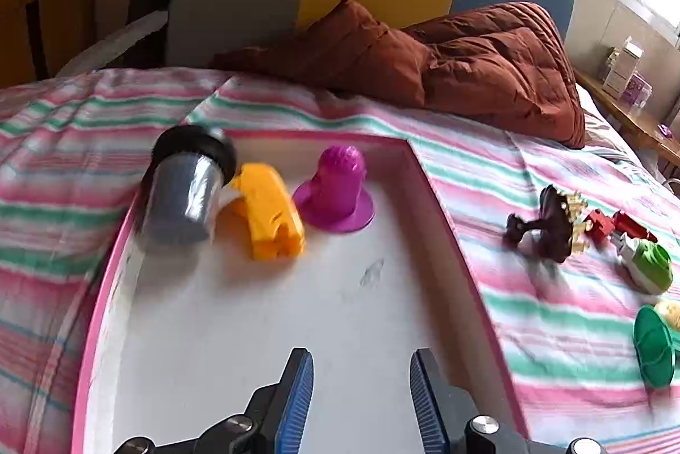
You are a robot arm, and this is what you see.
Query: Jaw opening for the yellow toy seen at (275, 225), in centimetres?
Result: 2.8
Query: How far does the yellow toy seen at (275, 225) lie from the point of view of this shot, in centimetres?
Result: 18.8
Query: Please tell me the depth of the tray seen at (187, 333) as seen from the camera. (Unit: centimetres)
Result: 16.1
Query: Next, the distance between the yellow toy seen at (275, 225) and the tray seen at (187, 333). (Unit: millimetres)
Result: 76
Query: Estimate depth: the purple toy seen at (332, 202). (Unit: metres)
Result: 0.222
